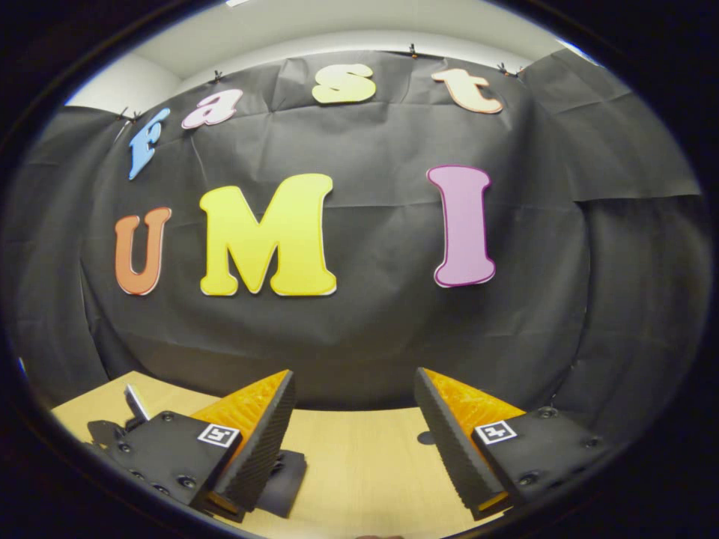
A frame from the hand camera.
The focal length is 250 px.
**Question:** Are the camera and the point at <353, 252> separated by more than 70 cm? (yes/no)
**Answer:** no

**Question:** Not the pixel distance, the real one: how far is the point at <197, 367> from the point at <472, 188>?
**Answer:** 87.7 cm

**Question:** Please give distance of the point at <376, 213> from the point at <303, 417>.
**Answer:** 57.7 cm

